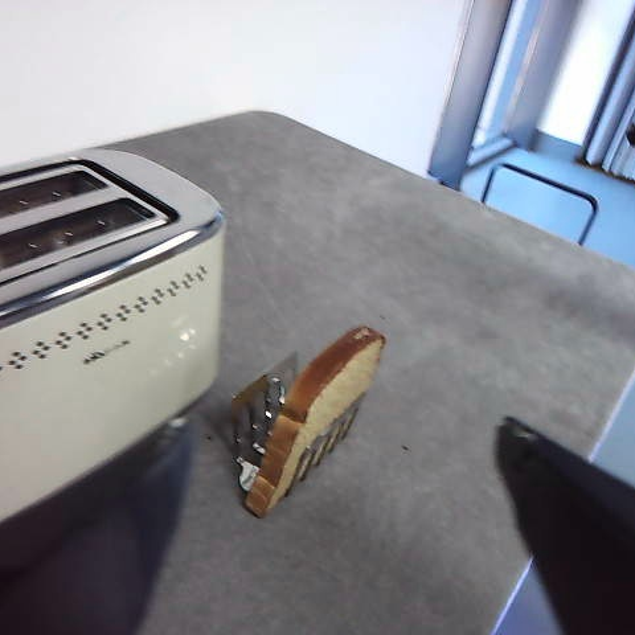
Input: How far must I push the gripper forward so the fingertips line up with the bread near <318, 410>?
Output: Roughly 24.7 cm
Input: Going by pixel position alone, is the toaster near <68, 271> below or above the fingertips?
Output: Above
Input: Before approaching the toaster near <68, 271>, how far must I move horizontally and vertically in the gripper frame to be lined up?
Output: 16.0 cm to the left, 2.5 cm down
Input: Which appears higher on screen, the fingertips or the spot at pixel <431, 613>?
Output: The fingertips
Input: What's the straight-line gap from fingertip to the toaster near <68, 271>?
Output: Roughly 27.8 cm
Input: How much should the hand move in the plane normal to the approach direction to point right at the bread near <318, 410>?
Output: 2.1 cm to the left, 12.6 cm down
